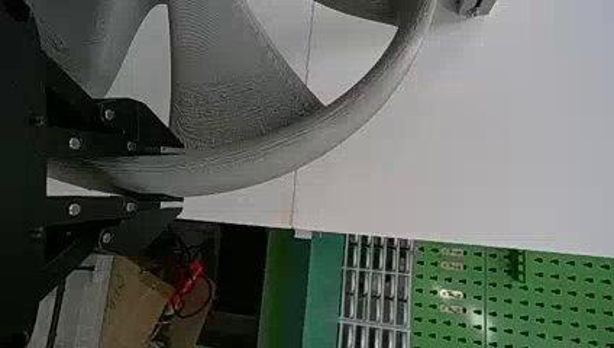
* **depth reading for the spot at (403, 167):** 35.7 cm
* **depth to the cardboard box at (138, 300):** 70.6 cm
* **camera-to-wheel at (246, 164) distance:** 12.5 cm
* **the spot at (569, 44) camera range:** 35.0 cm
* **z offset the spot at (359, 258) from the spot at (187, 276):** 18.7 cm
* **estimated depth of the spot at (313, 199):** 36.7 cm
